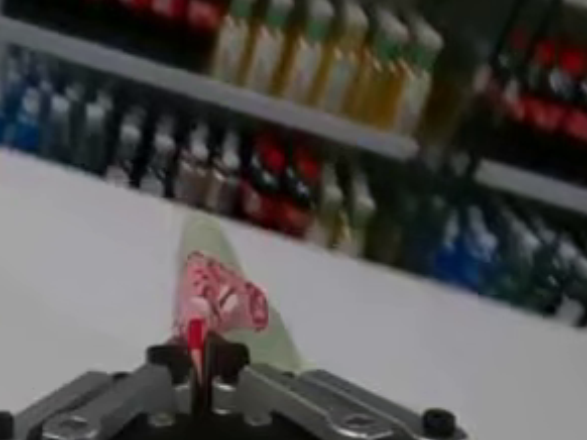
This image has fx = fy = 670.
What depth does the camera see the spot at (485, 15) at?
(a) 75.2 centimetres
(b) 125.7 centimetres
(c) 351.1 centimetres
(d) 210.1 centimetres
(b) 125.7 centimetres
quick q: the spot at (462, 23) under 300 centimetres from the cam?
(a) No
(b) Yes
(b) Yes
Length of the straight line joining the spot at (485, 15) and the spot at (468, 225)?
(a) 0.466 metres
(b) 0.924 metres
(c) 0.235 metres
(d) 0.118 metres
(a) 0.466 metres
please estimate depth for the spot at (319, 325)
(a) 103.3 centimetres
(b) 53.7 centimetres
(b) 53.7 centimetres
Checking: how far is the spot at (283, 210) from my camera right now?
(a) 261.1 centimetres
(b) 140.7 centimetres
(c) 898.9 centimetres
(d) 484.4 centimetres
(b) 140.7 centimetres
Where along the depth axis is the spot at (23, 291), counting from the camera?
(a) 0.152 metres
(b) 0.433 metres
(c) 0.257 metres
(b) 0.433 metres
